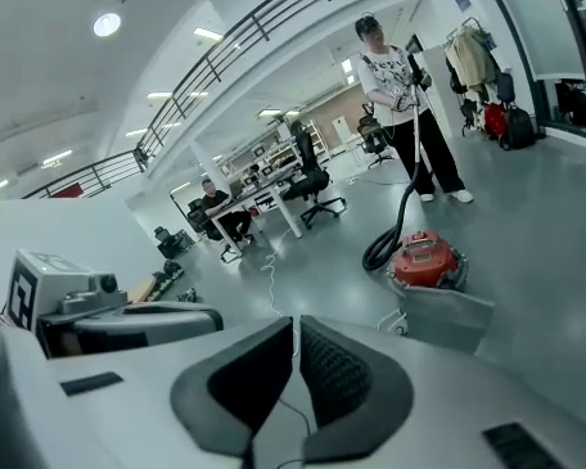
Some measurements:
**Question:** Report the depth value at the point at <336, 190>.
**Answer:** 3.34 m

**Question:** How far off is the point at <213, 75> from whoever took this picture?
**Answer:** 3.30 m

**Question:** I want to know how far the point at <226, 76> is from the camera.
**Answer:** 2.97 m

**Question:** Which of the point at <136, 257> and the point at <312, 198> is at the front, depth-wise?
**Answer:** The point at <312, 198>

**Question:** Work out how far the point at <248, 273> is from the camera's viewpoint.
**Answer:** 2.36 m

